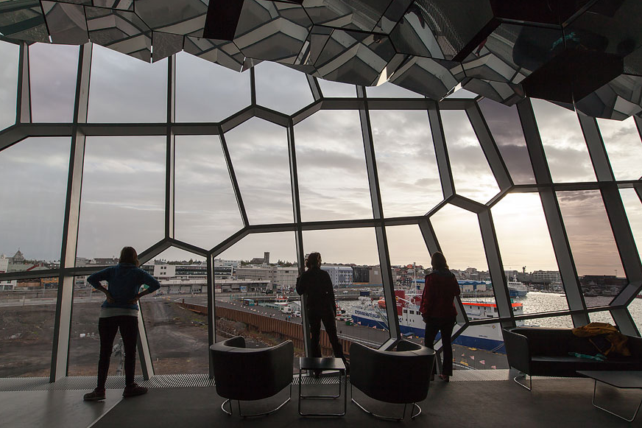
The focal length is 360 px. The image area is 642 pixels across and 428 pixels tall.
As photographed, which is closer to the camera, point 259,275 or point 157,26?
point 157,26

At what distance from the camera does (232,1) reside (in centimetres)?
308

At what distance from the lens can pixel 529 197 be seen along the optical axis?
6.16m

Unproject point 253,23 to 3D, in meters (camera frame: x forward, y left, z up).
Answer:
(3.41, 0.64, 1.80)

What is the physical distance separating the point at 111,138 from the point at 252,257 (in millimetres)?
2690

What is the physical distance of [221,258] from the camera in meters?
5.10

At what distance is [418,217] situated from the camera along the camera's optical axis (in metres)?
5.63

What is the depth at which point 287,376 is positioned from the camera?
3574 millimetres

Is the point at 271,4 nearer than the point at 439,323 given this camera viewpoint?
Yes

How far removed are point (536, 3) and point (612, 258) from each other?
5.10 m

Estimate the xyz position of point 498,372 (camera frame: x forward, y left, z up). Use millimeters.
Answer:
(4948, -2411, -2160)

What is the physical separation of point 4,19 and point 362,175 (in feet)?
15.0

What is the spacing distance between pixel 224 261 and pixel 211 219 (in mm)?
629

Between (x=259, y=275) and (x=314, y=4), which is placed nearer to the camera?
(x=314, y=4)

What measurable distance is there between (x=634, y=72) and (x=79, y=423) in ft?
21.2

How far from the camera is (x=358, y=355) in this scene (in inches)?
139

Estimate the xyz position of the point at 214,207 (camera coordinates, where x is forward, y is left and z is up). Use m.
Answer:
(5.27, 1.57, 0.10)

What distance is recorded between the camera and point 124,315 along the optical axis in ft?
12.2

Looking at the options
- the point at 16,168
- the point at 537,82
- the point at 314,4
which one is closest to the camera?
the point at 314,4

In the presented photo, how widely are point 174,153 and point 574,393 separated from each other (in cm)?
597

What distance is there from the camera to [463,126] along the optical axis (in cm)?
623

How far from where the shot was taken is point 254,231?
5.27 metres

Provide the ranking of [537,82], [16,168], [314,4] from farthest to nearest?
1. [16,168]
2. [537,82]
3. [314,4]
